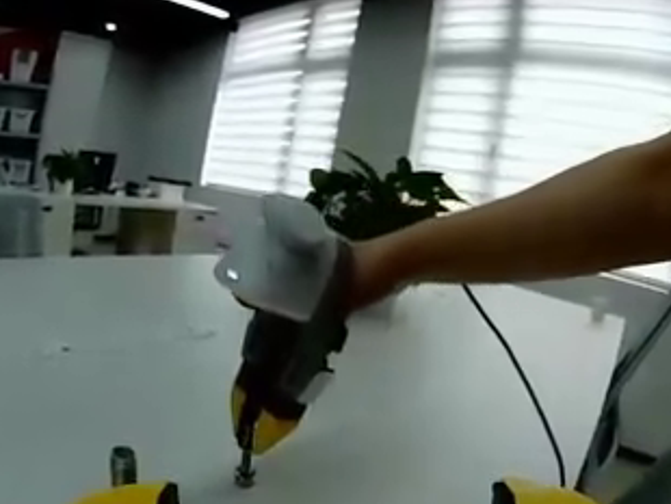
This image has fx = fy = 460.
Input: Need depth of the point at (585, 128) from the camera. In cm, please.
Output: Roughly 223.0 centimetres from the viewpoint.
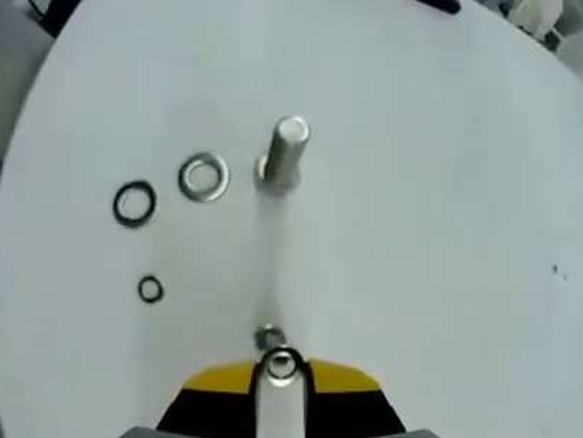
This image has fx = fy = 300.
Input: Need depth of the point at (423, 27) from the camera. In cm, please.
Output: Roughly 29.0 centimetres from the viewpoint.
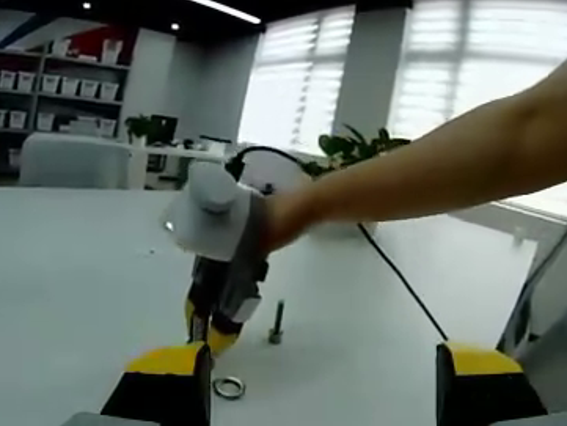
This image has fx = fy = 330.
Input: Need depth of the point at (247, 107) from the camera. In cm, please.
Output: Roughly 458.1 centimetres from the viewpoint.
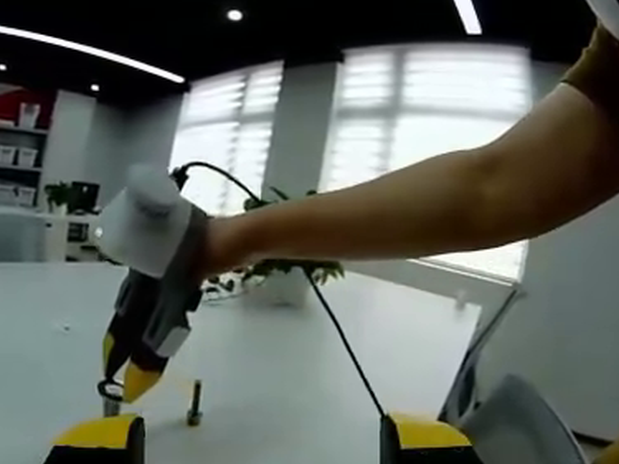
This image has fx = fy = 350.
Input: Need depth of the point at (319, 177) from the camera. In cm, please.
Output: Roughly 308.0 centimetres from the viewpoint.
